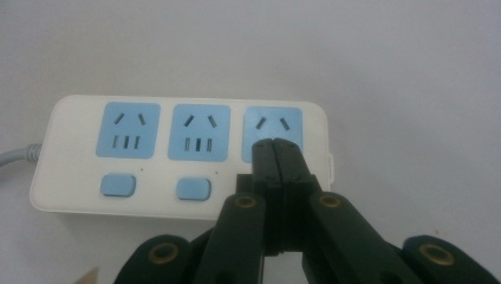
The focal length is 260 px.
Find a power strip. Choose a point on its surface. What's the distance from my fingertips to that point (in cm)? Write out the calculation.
Where the fingertips would meet: pixel (270, 156), depth: about 11.2 cm
Power strip: pixel (177, 154), depth: about 14.6 cm
Forward = object depth - fingertip depth = 14.6 - 11.2 = 3.4 cm
Right of the fingertips: about -5.0 cm
Down from the fingertips: about 0.1 cm
Total distance = sqrt(forward^2 + right^2 + down^2) = sqrt(3.4^2 + (-5.0)^2 + 0.1^2) = 6.0 cm
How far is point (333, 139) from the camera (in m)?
0.179
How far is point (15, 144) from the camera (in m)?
0.181
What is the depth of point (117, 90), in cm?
19.2
